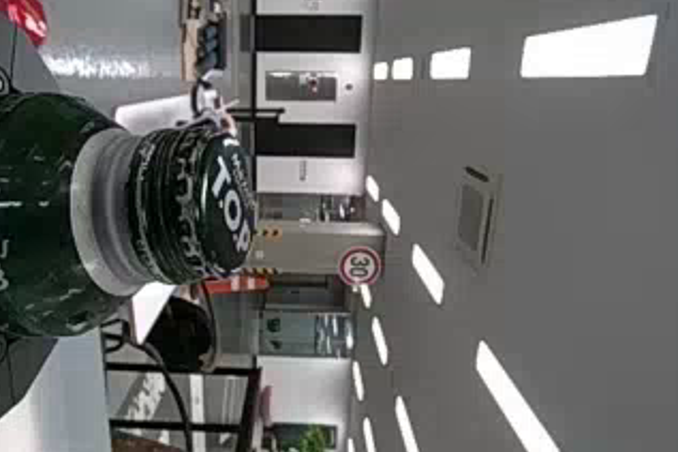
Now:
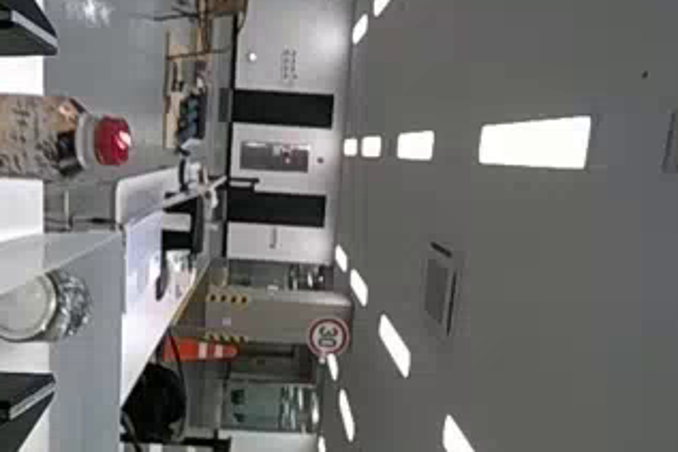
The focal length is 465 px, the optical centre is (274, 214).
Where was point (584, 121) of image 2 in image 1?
[649, 20]
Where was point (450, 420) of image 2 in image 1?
[483, 346]
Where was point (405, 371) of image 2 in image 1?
[438, 299]
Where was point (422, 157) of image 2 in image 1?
[458, 76]
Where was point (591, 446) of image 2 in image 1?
[633, 371]
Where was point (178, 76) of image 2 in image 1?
[193, 1]
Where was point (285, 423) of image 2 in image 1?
[321, 348]
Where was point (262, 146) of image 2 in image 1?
[287, 75]
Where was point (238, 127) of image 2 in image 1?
[262, 56]
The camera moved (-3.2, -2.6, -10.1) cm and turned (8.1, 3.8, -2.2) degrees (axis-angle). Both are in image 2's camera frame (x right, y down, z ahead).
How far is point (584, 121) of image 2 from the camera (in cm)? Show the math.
Match in image 1: (649, 20)
Lens distortion: small
Without the rotation = (649, 20) rotated by (-8.1, -3.8, 2.2) degrees = (591, 113)
Disparity in y = 113 − 121 = -8 px, too small to triangulate
Depth ≈ 246.7 cm
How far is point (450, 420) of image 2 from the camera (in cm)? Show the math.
Match in image 1: (483, 346)
Lens distortion: small
Without the rotation = (483, 346) rotated by (-8.1, -3.8, 2.2) degrees = (450, 423)
Disparity in y = 423 − 420 = 3 px, too small to triangulate
Depth ≈ 392.9 cm
